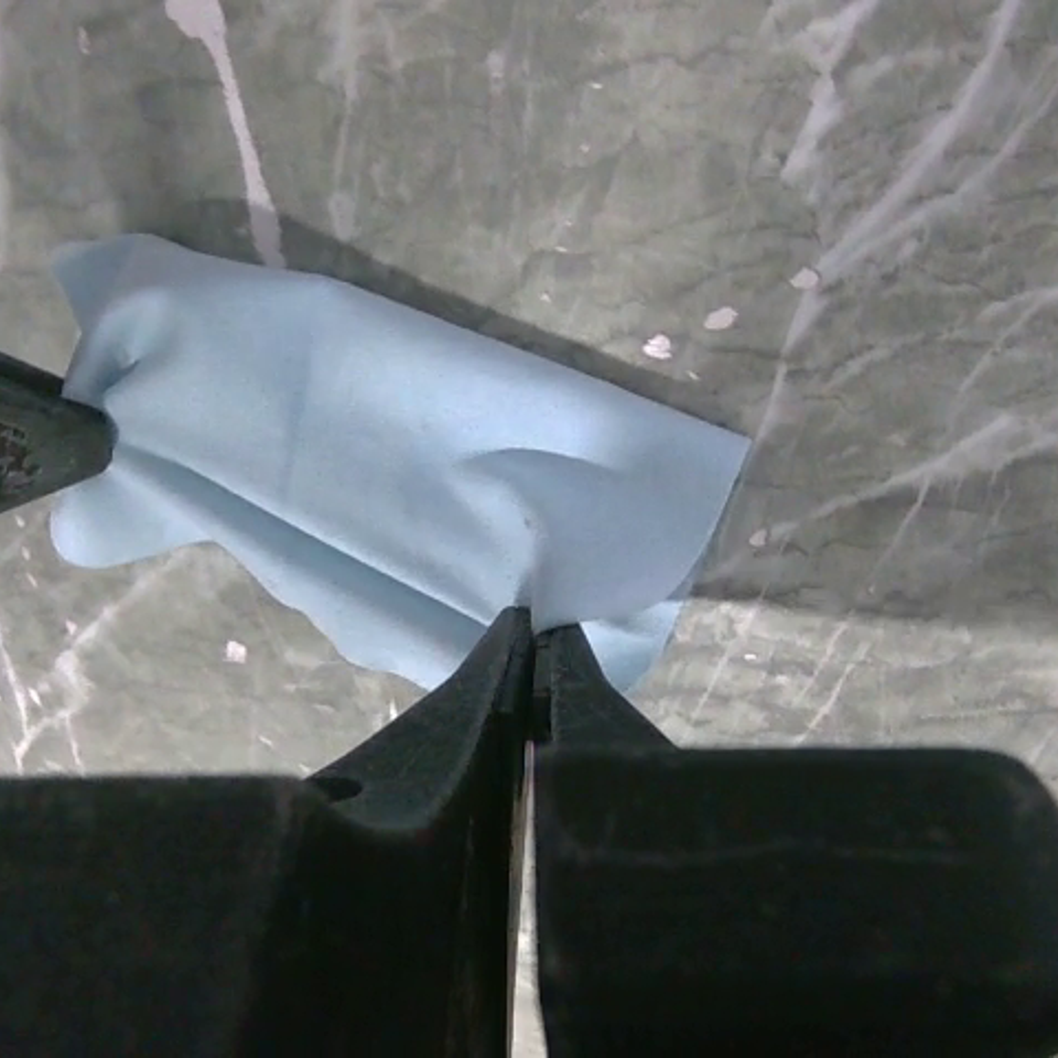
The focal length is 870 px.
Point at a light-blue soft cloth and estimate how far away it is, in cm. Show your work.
Pixel: (408, 474)
Opposite edges: (69, 374), (684, 592)
Apparent span = √((684 − 69)² + (592 − 374)²) = 652 px
True span ≈ 11.3 cm
Distance = focal length × true span ÷ apparent span = 870 × 11.3 ÷ 652 = 15.1 cm
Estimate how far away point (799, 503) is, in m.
0.137
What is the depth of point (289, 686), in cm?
21.0
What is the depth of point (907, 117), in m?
0.106
